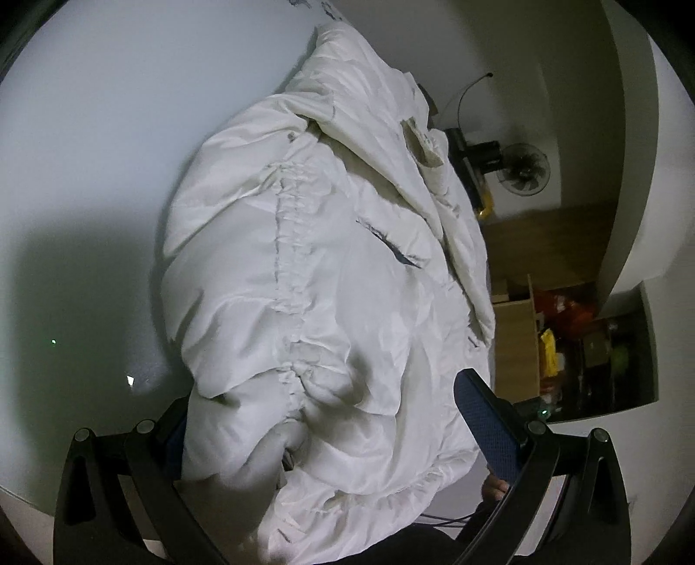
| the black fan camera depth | 1.5 meters. |
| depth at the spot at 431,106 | 1.4 meters. |
